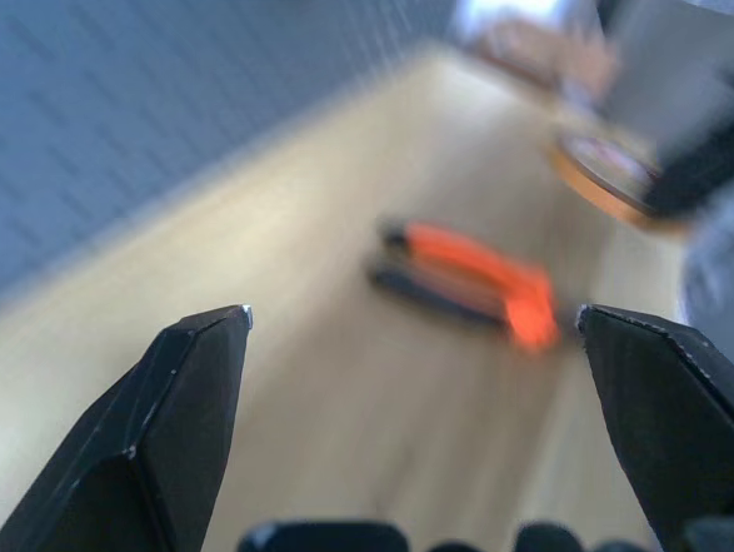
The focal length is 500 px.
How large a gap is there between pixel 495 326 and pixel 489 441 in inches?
2.44

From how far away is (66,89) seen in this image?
196 mm

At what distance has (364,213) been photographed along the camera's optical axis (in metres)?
0.313

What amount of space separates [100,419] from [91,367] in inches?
6.54

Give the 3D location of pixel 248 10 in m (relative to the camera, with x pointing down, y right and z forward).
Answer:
(-0.141, -0.063, 0.262)

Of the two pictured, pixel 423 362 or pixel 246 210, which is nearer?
pixel 423 362

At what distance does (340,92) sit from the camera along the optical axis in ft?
1.335

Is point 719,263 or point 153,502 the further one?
point 719,263

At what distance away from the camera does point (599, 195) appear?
29.6 centimetres

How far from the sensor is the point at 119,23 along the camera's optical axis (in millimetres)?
201

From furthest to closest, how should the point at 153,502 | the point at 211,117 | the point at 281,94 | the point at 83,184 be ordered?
the point at 281,94 → the point at 211,117 → the point at 83,184 → the point at 153,502

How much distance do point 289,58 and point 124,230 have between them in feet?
0.501

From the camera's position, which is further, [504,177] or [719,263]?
[719,263]

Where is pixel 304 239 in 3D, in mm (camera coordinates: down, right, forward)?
(-21, -36, 285)

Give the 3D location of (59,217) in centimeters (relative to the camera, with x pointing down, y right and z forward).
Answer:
(-2.7, -13.9, 22.5)

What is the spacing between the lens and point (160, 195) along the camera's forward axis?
0.279 metres

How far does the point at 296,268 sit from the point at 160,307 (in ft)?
0.235

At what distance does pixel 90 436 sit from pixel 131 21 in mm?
201

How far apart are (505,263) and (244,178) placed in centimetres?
16.7

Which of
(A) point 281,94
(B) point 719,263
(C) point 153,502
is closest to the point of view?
(C) point 153,502

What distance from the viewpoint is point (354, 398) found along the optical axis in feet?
0.730

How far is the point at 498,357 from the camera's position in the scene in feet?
0.837

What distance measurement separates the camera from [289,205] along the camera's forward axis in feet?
0.990
